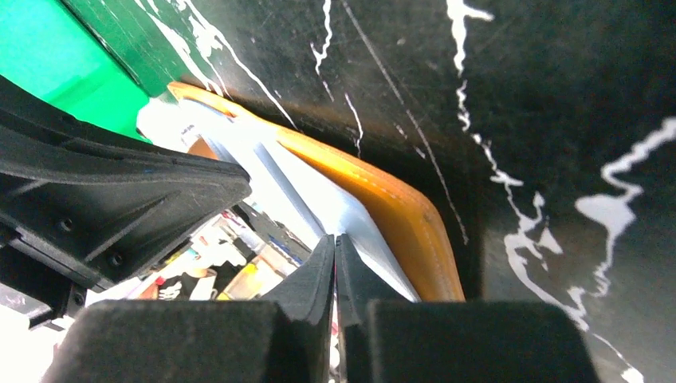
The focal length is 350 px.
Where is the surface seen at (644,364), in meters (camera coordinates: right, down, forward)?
(0.065, 0.036, 0.072)

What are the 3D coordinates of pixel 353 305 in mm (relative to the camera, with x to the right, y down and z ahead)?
(3, 23, 73)

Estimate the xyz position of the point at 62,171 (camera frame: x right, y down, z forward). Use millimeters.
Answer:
(-102, -9, 126)

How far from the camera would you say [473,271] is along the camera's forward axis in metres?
0.10

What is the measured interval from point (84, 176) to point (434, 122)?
0.438 feet

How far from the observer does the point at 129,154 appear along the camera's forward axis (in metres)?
0.15

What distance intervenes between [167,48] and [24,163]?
67mm

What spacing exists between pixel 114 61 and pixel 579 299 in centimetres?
30.3

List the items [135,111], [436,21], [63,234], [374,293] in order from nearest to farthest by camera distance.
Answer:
1. [436,21]
2. [374,293]
3. [63,234]
4. [135,111]

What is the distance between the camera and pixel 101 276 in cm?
15.5

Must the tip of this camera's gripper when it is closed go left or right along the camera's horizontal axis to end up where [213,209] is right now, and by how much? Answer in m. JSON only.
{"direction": "left", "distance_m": 0.063}

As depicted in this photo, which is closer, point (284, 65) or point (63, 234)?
point (284, 65)

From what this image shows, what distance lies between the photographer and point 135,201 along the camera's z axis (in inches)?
6.13

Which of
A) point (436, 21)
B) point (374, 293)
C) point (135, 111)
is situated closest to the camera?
point (436, 21)

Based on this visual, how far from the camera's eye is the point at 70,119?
5.88 inches

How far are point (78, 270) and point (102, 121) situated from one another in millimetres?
145

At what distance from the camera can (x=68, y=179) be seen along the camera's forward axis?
0.419ft

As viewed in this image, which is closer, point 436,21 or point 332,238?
point 436,21

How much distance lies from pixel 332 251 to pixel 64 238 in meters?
0.11

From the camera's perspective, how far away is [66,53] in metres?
0.23

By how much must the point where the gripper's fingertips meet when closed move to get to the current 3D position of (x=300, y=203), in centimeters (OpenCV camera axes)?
(-1.5, -1.6, 0.0)

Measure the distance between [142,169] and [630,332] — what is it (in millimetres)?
169

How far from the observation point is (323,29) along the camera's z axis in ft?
0.21

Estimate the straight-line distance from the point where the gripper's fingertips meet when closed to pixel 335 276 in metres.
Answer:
0.04

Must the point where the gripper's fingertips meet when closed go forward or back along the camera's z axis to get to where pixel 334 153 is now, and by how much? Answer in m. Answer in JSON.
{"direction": "back", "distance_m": 0.054}

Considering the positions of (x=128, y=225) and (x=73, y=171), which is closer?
(x=73, y=171)

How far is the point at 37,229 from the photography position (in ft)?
0.43
